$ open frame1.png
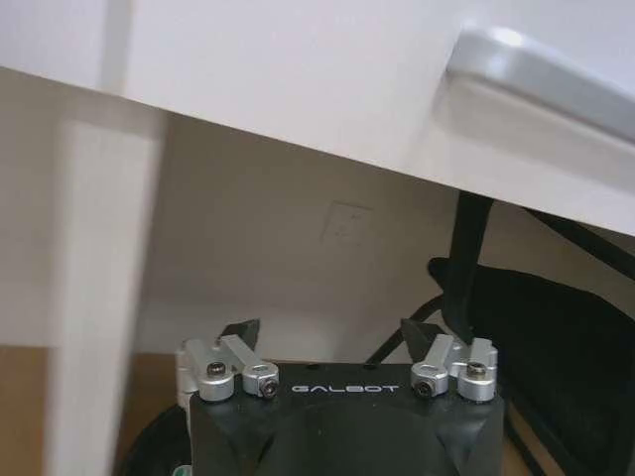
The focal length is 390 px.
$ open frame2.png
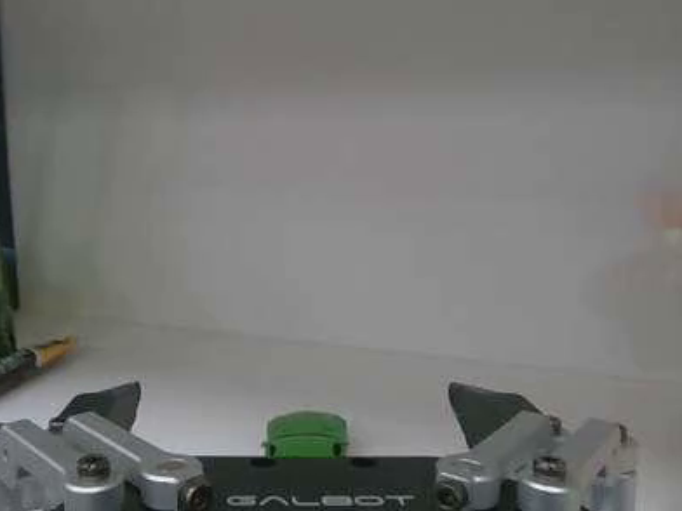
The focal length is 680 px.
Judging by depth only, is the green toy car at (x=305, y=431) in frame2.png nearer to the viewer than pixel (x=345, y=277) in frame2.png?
Yes

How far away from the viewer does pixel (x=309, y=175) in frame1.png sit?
I'd estimate 28.1 inches.

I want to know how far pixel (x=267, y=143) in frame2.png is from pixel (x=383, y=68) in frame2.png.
Around 3.4 inches.

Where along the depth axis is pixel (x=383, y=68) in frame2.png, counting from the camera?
Roughly 15.2 inches from the viewpoint.

